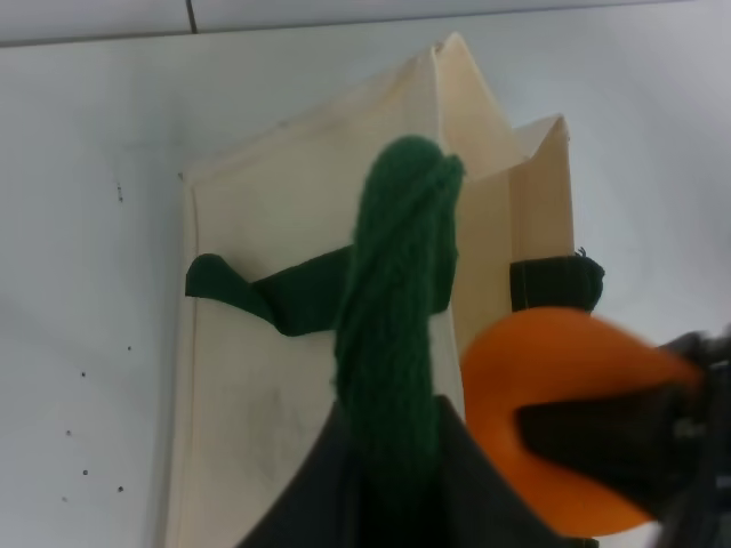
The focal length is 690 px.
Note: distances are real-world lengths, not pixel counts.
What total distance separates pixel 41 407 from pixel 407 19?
1.186 ft

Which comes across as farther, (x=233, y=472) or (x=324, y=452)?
(x=233, y=472)

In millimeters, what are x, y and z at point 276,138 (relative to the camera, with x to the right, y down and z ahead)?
(-61, -90, 448)

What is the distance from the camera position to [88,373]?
1.452 feet

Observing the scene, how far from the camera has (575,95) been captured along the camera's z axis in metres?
0.51

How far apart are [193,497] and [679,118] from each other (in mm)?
429

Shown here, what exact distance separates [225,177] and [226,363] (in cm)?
12.4

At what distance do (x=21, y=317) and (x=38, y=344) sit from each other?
0.02 meters

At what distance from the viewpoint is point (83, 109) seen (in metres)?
0.47

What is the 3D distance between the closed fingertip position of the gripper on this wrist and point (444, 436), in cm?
2.3

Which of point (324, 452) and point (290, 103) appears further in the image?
point (290, 103)

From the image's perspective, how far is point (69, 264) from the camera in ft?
1.48

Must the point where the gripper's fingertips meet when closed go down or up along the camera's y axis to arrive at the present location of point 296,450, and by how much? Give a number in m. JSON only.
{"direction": "down", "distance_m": 0.073}

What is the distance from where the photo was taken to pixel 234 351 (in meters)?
0.44

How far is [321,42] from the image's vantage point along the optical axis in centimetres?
49.6

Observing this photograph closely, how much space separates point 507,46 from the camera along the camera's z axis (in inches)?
20.09

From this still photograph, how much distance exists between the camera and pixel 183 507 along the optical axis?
16.97 inches

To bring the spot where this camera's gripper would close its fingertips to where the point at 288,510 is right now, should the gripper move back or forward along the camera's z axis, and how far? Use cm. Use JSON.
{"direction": "back", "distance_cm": 3.9}

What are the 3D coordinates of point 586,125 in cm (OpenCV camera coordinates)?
(15.6, -11.1, 50.6)

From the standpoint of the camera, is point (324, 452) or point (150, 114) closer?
point (324, 452)

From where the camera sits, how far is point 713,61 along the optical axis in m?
0.53

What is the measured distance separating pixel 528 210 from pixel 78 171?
0.974ft

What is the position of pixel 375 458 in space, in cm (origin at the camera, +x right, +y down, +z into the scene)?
(0.0, 2.4, 9.3)

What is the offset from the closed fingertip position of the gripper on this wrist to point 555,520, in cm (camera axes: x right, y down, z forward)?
(5.8, 5.0, 10.8)

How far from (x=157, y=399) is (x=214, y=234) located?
11.2cm
